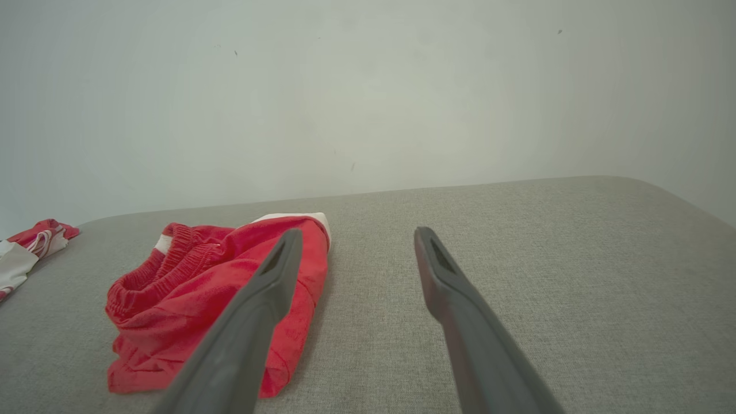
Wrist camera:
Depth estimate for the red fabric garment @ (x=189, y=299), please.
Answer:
Approximately 190 mm.
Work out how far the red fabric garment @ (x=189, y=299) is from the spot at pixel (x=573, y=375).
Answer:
Approximately 255 mm.
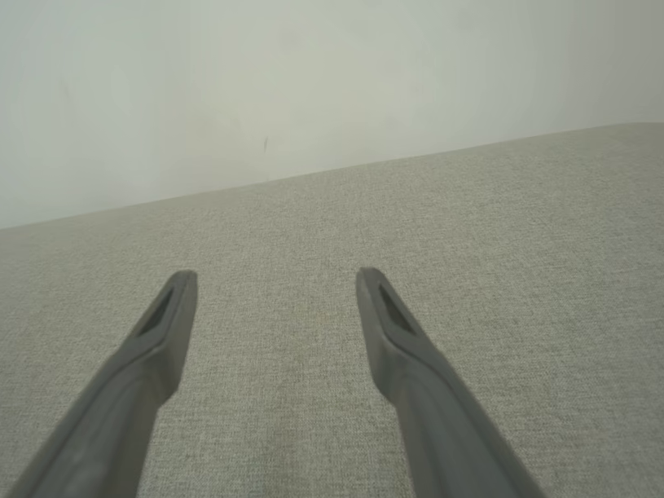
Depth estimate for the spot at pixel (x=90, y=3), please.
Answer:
Approximately 476 mm.
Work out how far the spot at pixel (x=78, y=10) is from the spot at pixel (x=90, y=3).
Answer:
Approximately 19 mm.
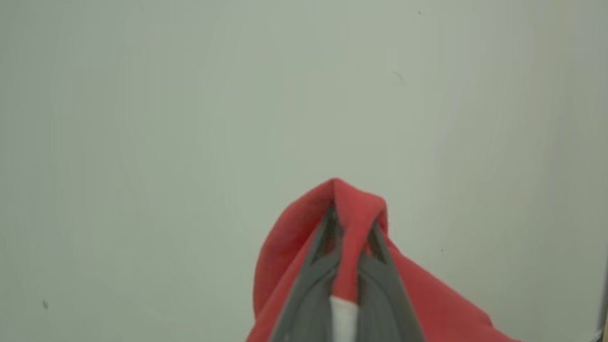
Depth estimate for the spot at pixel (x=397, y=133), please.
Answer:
Approximately 538 mm.
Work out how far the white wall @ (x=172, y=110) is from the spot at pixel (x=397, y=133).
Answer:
Approximately 326 mm.
